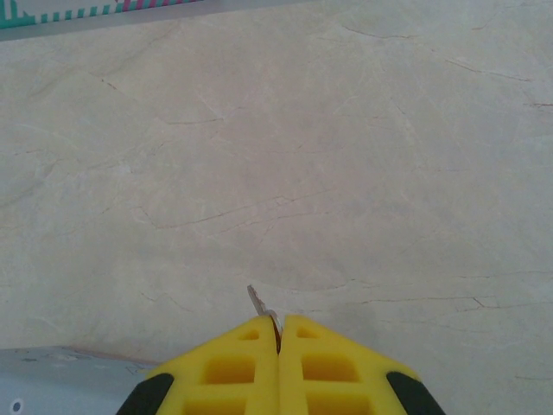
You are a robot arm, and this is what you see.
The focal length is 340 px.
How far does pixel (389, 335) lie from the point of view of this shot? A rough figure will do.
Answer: Roughly 0.15 meters
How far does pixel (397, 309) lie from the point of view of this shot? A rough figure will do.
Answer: Roughly 0.16 meters
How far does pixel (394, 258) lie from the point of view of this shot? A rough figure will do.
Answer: Roughly 0.16 meters
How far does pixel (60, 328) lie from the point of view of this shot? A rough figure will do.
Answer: Roughly 0.18 meters
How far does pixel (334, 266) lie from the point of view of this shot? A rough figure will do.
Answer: Roughly 0.17 meters
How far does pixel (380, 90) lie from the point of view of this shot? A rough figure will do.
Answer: Roughly 0.20 meters
